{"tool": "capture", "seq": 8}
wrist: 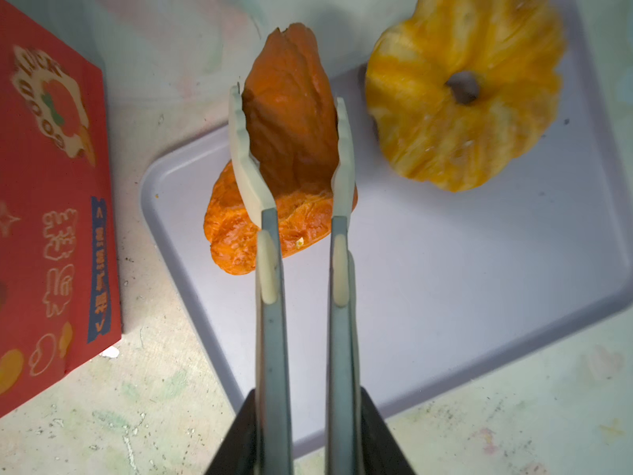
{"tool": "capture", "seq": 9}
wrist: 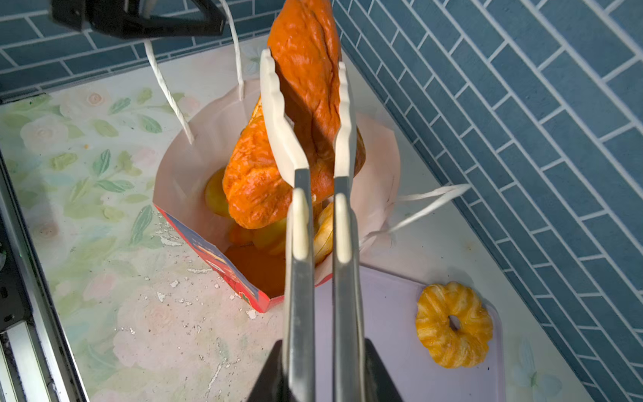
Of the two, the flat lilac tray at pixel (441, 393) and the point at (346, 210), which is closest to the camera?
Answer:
The point at (346, 210)
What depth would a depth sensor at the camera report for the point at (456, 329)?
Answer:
About 486 mm
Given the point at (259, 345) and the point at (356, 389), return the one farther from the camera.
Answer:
The point at (259, 345)
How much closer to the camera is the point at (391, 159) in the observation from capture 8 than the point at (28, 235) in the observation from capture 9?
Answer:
178 mm
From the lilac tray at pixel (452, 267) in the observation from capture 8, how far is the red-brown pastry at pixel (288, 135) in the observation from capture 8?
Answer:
About 192 mm
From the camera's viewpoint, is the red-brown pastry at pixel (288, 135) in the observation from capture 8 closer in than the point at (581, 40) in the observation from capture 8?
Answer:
Yes
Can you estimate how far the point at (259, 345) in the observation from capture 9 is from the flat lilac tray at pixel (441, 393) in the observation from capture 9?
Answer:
About 323 mm
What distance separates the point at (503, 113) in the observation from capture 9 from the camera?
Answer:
About 455 mm
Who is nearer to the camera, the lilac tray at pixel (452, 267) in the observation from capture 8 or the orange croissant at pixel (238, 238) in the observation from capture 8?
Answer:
The orange croissant
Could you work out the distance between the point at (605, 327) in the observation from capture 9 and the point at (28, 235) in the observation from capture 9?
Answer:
About 970 mm
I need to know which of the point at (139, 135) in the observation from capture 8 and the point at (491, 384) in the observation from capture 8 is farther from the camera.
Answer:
The point at (491, 384) in the observation from capture 8
